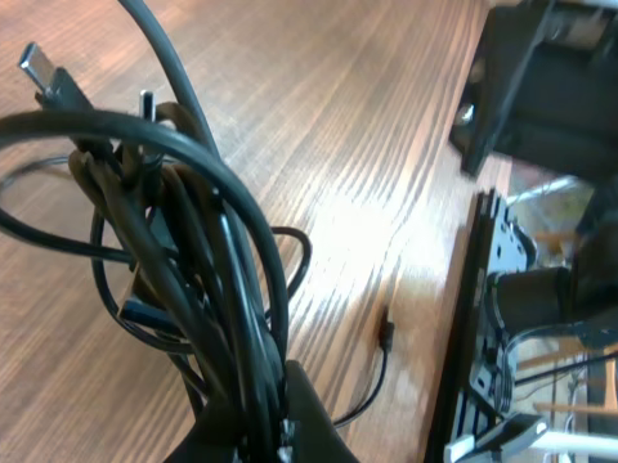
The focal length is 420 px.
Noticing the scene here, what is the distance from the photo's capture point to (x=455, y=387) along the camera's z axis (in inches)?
14.22

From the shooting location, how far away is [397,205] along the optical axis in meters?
0.397

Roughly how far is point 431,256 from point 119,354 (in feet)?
0.991

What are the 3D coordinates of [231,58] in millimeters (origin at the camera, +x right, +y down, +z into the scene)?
(-58, -127, 303)

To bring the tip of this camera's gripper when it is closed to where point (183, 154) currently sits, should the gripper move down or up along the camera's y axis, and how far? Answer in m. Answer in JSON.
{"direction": "up", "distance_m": 0.047}

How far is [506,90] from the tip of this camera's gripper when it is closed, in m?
0.131

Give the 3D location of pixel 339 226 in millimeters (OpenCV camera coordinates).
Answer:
(23, -4, 336)

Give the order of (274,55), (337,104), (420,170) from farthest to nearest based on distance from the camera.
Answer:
(420,170)
(337,104)
(274,55)

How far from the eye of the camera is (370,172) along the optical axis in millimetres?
382

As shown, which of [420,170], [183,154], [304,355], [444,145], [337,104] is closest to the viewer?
[183,154]

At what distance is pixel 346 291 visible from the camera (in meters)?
0.324

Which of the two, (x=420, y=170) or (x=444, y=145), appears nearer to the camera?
(x=420, y=170)

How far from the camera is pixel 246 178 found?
0.937 feet

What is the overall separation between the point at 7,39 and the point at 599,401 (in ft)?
8.748

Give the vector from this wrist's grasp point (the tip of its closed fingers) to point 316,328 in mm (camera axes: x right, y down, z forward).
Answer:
(14, 34, 199)

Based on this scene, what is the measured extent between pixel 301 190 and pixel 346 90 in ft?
0.418

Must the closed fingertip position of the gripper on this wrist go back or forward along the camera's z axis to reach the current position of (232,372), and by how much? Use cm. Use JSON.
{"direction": "back", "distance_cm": 2.1}

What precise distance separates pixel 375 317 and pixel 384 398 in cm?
6.1

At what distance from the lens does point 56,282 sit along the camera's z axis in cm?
19.1

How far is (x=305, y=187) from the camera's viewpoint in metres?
0.321

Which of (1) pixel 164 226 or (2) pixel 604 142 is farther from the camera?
(2) pixel 604 142

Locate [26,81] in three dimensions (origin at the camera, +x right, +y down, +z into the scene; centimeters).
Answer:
(-14.7, -7.8, 20.3)

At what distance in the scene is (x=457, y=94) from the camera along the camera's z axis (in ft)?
1.783

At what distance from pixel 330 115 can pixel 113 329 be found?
0.817 feet

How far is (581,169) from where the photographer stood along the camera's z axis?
200mm

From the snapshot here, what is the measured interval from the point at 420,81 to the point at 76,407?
0.459 metres

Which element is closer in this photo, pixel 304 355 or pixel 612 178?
pixel 612 178
